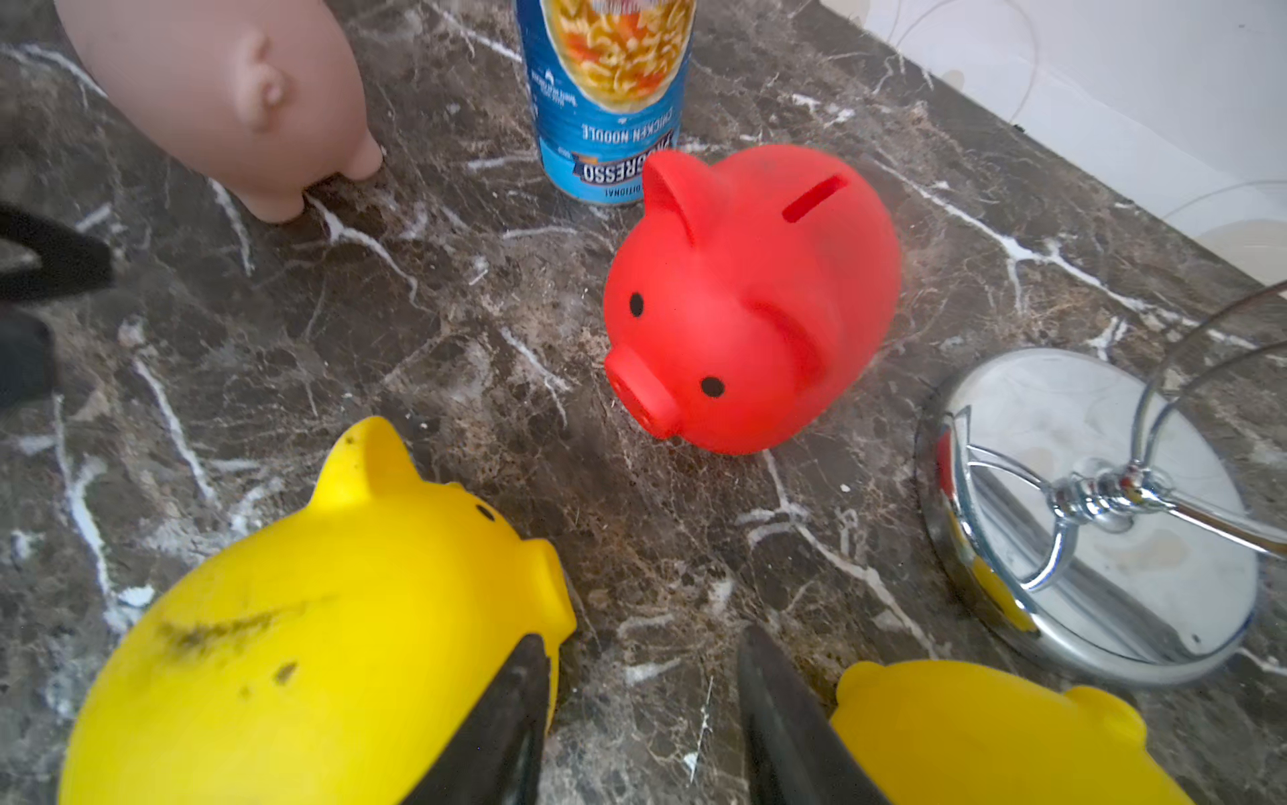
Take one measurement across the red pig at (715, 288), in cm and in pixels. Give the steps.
Actual span ≈ 9.9 cm
Edges: (613, 263), (887, 331)
Span in the image = √((887 - 613)² + (331 - 263)²) = 282 px
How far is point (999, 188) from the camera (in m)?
0.294
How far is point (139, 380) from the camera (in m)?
0.211
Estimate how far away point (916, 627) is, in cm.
19.9
